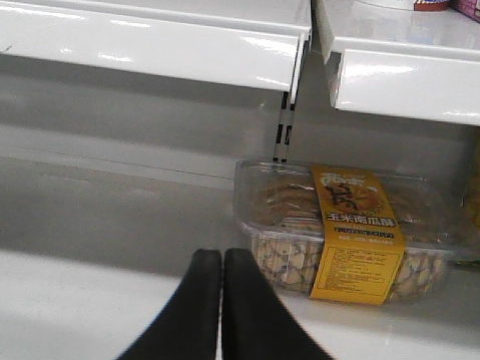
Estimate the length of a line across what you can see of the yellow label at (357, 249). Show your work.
True size: about 15.3 cm
Endpoints: (357, 302), (358, 169)
Size in the image = sqrt((358 - 357)^2 + (302 - 169)^2) = 133 px
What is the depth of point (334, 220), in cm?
47.8
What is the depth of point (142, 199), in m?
0.659
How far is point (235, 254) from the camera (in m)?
0.113
